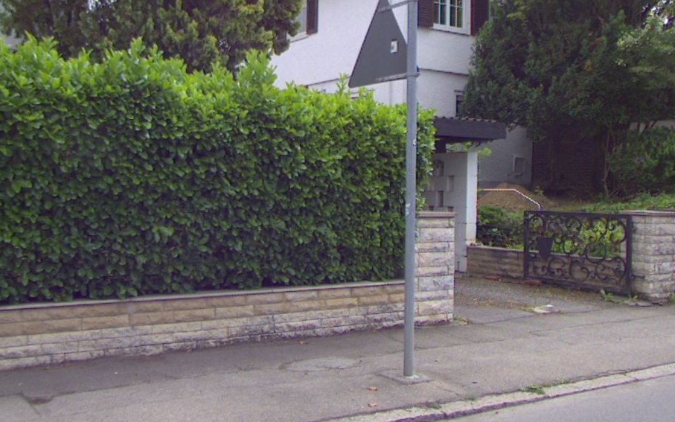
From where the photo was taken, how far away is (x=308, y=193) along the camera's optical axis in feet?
22.5

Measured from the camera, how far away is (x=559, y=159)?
20.9m

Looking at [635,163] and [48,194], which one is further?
[635,163]

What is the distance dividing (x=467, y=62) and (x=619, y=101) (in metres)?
5.17

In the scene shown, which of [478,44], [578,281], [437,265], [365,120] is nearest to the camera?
[365,120]

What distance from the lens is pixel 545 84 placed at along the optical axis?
16.1 m

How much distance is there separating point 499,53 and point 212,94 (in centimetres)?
1229

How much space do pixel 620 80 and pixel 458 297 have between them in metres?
7.72

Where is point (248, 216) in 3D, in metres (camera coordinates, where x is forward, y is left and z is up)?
(6.43, 0.79, -0.05)

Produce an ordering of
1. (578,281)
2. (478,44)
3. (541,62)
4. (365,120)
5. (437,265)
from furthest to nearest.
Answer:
1. (478,44)
2. (541,62)
3. (578,281)
4. (437,265)
5. (365,120)

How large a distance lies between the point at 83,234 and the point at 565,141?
17.2 metres

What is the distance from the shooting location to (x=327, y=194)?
703 cm

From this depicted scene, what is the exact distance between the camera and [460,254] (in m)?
12.8

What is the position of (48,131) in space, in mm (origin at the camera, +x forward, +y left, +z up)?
(5150, 2126, 562)

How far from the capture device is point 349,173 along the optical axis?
7.07m

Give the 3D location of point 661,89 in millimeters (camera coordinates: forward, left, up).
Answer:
(18747, -7623, 2808)

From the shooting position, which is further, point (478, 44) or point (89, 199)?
point (478, 44)

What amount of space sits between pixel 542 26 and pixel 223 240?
511 inches

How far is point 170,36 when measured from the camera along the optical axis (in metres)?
9.17

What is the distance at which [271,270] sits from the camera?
6819 millimetres

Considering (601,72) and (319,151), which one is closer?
(319,151)

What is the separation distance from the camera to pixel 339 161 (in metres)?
7.02

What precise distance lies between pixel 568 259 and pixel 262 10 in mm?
5678
